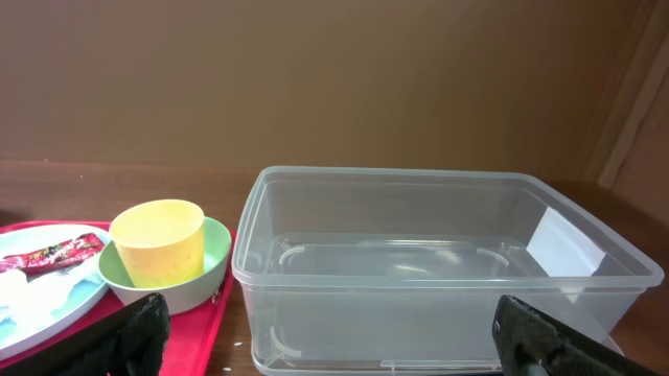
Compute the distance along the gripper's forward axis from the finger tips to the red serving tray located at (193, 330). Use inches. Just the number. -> 5.7
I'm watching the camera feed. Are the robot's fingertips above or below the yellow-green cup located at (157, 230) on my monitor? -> below
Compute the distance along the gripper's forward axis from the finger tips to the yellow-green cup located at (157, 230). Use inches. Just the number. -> 8.1
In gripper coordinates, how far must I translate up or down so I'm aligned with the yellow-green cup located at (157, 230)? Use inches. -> down 4.0
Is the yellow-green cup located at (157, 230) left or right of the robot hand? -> left
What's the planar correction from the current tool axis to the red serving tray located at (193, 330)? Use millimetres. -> left 122 / down 167
